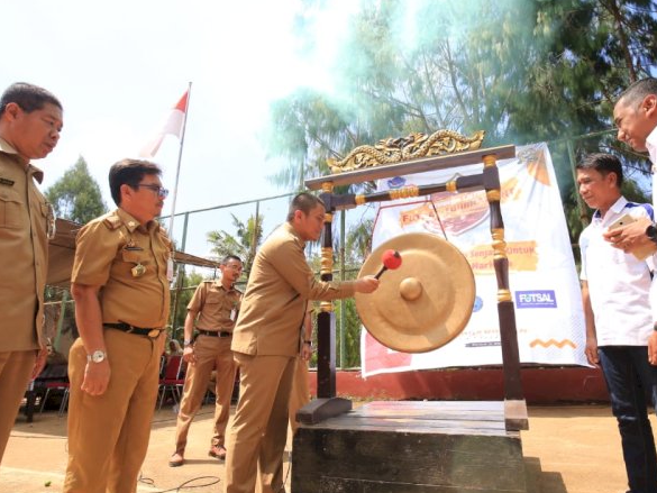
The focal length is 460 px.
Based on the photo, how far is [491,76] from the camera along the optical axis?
10.1 metres

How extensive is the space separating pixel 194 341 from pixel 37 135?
330 centimetres

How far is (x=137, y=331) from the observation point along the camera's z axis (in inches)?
87.8

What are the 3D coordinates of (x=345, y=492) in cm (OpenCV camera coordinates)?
(9, 129, 239)

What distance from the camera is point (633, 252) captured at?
174 centimetres

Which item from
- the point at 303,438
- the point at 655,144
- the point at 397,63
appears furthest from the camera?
the point at 397,63

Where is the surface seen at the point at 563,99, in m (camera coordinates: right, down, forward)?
(4.35, -2.72, 8.21)

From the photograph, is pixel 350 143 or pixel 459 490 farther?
pixel 350 143

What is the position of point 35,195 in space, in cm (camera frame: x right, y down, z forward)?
(-125, -22, 204)

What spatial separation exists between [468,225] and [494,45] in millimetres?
5426

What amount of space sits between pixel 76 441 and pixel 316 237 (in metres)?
1.84

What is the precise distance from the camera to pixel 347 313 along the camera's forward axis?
9.81 meters

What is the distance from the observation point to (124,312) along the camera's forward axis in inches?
86.2

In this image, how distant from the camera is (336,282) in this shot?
120 inches

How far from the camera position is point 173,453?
4.28 m

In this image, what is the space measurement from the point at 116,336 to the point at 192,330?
9.49 feet

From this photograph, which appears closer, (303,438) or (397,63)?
(303,438)

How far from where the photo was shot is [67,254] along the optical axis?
736 centimetres

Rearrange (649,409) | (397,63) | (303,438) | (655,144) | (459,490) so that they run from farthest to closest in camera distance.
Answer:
(397,63), (649,409), (303,438), (459,490), (655,144)

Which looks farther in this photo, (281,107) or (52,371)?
(281,107)

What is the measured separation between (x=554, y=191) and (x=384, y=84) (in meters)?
6.60

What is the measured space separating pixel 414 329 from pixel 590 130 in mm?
6613

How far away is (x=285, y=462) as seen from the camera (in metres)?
3.99
